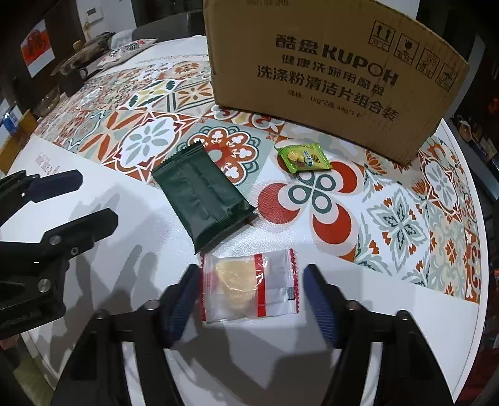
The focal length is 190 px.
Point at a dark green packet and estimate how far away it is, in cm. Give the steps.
Pixel: (203, 200)
Edges: (175, 214), (226, 177)
Size in pixels = sqrt((226 - 175)**2 + (214 - 177)**2) = 63 px
True size ~ 4.8 cm
Distance = focal length * true size / size in pixels = 190 * 4.8 / 63 = 14.5 cm
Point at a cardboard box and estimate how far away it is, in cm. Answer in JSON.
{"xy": [337, 72], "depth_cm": 11.5}
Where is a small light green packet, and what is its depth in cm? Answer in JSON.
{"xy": [304, 158], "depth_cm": 15.0}
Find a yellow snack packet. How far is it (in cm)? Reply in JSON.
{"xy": [249, 289], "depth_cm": 11.3}
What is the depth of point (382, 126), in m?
0.140
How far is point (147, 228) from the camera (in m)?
0.138
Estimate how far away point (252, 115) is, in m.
0.194
